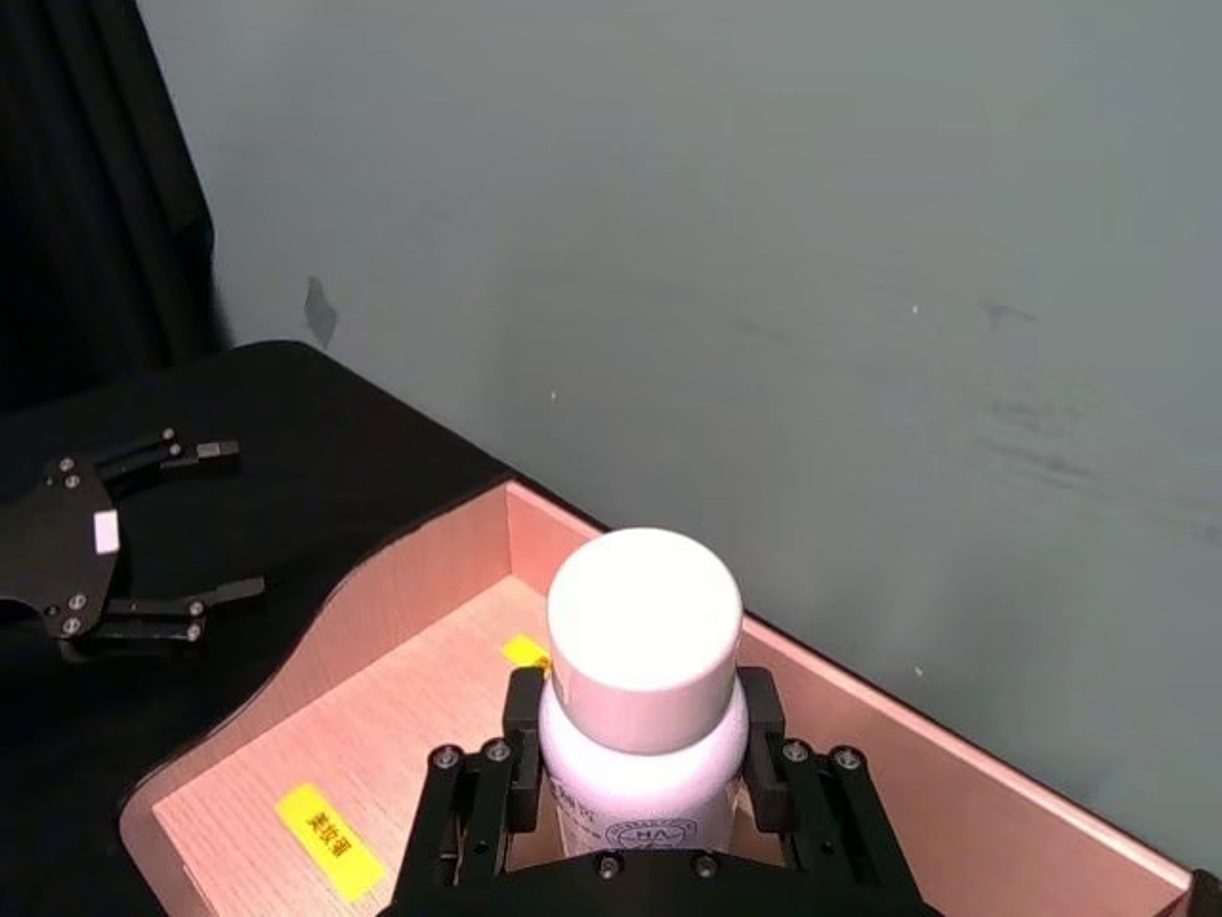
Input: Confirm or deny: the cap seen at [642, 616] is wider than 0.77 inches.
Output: yes
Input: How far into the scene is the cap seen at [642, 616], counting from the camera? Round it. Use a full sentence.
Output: In camera coordinates, the cap seen at [642, 616] has a depth of 13 centimetres.
